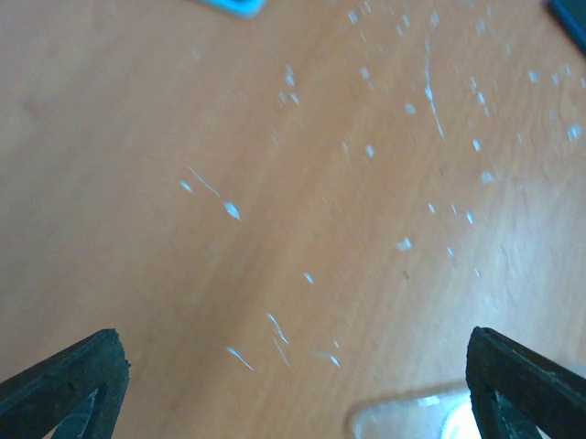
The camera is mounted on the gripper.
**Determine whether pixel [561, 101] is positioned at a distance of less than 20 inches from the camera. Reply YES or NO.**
YES

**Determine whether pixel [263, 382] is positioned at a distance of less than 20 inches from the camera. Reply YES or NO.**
YES

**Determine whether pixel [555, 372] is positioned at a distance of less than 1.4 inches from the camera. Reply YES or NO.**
NO

